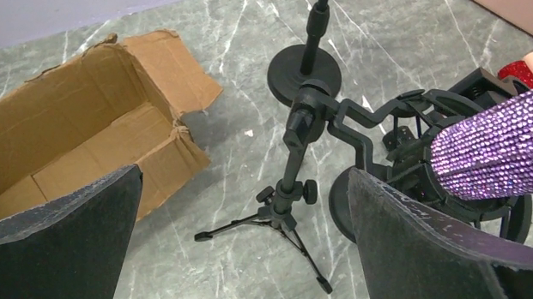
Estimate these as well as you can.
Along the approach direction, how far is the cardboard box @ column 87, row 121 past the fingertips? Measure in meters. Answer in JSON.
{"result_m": 0.229}
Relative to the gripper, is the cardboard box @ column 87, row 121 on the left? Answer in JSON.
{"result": true}
